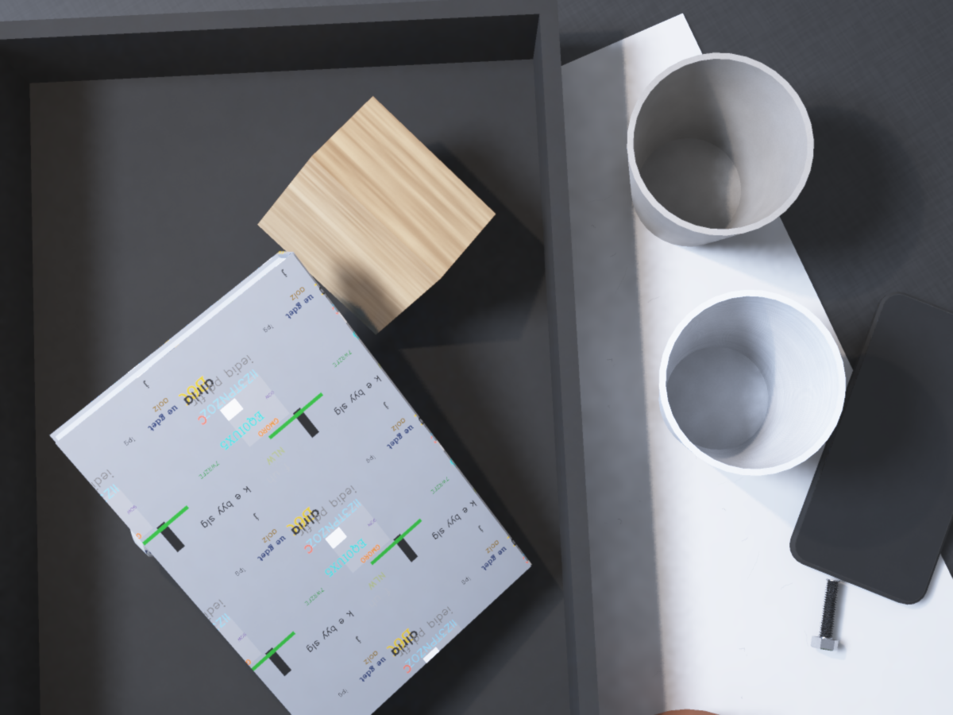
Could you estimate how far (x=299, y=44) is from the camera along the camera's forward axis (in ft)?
2.415

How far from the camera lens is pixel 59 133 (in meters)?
0.774

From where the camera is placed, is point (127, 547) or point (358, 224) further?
point (127, 547)

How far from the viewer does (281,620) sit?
0.662m

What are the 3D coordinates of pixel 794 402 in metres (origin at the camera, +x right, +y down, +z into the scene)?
(0.164, 0.023, 0.719)

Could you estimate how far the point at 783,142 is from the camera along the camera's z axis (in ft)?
2.312

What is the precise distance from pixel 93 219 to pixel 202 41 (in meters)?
0.120

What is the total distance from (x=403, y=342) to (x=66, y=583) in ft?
0.728

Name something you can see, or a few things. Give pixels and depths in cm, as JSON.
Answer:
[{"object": "cup", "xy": [751, 383], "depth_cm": 75.9}, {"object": "block", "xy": [376, 216], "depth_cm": 66.7}]

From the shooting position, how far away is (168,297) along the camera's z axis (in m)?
0.764

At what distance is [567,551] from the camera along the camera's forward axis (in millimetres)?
700

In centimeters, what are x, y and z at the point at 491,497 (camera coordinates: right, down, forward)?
(0.8, 7.6, 75.3)

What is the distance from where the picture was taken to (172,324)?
2.501 feet

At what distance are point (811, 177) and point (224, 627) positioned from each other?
0.400 meters

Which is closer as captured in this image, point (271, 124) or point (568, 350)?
point (568, 350)

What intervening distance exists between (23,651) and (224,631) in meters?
0.134

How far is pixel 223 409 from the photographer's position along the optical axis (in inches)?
25.34
